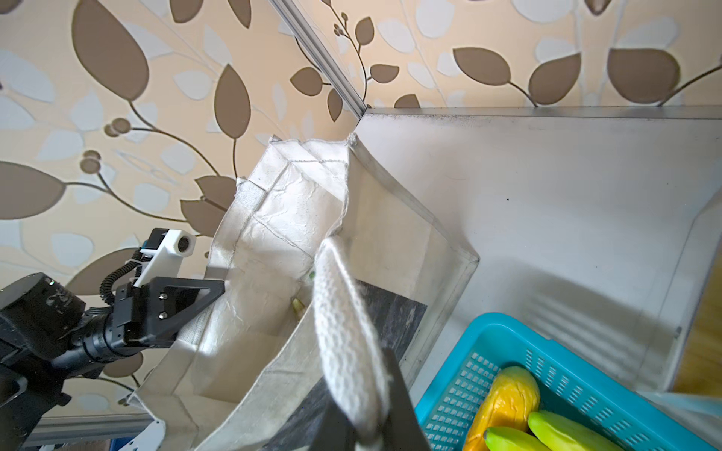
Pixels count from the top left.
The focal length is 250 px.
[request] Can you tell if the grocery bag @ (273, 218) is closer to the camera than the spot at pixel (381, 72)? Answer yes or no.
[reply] Yes.
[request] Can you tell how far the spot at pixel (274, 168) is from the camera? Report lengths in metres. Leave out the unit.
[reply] 0.309
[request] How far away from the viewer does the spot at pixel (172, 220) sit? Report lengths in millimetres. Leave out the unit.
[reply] 593
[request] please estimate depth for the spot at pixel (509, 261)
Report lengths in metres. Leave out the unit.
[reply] 0.378
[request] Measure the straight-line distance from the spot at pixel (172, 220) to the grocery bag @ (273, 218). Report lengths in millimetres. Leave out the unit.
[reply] 427
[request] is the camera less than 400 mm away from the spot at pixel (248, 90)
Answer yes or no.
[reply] No.
